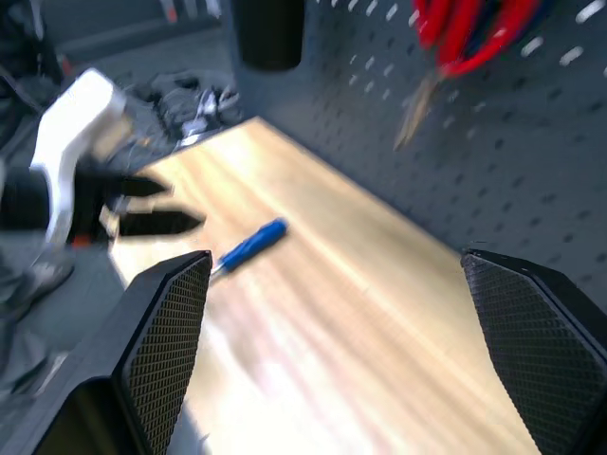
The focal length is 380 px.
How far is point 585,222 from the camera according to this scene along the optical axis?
25.6 cm

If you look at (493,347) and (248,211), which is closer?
(493,347)

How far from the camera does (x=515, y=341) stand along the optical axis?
0.262ft

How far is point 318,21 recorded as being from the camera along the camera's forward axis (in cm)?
38.5

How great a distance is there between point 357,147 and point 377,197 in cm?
6.7

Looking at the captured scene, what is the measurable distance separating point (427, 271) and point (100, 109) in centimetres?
31.2

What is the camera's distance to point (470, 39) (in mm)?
215

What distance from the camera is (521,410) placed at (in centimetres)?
7.8

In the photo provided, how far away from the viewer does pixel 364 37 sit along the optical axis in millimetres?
341

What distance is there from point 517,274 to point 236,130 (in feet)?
1.95

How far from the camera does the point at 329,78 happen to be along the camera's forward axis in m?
0.42

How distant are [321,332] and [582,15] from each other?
285mm

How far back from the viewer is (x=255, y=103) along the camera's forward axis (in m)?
0.63

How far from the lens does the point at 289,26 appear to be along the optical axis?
32.5 centimetres

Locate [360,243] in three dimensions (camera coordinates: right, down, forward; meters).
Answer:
(0.068, 0.018, 0.412)

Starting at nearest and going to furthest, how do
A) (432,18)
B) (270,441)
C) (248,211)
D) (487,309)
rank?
(487,309), (432,18), (270,441), (248,211)

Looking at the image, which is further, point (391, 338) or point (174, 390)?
point (391, 338)

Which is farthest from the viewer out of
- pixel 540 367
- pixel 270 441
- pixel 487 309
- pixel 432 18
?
pixel 270 441

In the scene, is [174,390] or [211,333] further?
[211,333]

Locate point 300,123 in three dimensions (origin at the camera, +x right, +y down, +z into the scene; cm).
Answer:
(0.2, -14.8, 53.6)

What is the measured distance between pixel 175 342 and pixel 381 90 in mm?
338

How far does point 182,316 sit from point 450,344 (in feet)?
0.96

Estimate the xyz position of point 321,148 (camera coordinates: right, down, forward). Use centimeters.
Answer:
(3.1, -10.9, 52.1)
